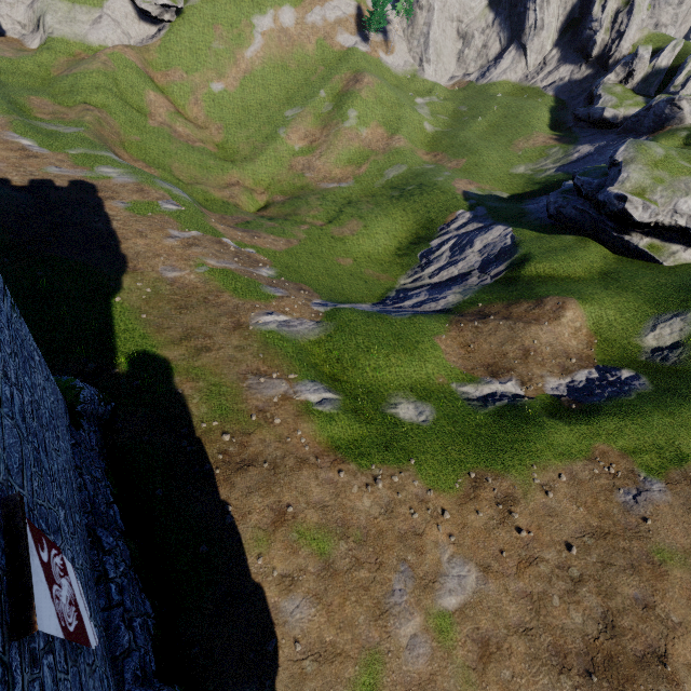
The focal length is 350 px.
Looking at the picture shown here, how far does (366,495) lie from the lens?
572 inches

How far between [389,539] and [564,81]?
77171mm

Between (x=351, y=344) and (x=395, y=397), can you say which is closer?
(x=395, y=397)

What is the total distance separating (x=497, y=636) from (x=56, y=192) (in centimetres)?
3784

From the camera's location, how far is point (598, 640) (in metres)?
12.0

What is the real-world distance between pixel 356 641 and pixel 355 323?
17.0 m

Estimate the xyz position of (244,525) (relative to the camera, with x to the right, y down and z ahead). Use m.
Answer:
(-3.66, 6.52, 12.53)

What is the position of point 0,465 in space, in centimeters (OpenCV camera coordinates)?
(-493, 172, 493)

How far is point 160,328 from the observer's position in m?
19.4

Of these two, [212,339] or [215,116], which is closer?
[212,339]

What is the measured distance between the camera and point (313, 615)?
11.3 meters

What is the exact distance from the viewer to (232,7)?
53.1 metres

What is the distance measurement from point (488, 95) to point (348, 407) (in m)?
68.0

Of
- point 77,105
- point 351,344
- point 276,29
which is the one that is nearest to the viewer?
point 351,344

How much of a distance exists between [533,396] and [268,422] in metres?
15.4

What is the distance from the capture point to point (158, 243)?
25438mm

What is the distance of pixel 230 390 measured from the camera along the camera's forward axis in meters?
17.1

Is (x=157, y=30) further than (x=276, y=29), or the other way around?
(x=276, y=29)

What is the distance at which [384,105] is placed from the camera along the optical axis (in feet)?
180

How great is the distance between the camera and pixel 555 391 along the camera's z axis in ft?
68.3

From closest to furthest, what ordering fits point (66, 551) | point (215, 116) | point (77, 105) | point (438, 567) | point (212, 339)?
1. point (66, 551)
2. point (438, 567)
3. point (212, 339)
4. point (77, 105)
5. point (215, 116)

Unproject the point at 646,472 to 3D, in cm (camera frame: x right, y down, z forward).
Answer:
(1421, 600, 1633)

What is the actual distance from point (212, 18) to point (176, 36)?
21.1 feet
